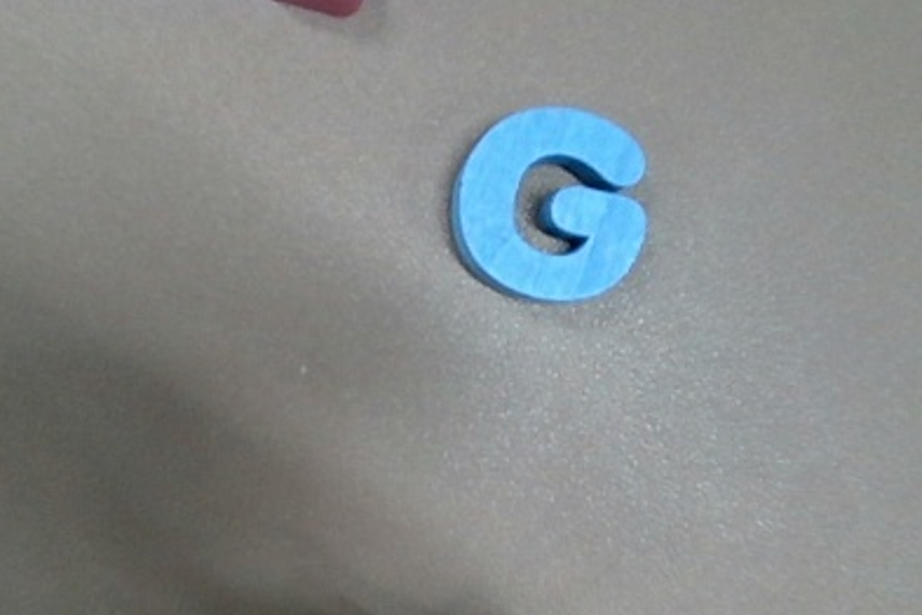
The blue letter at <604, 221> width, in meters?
0.030 meters
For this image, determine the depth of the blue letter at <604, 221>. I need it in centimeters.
14.6 centimeters
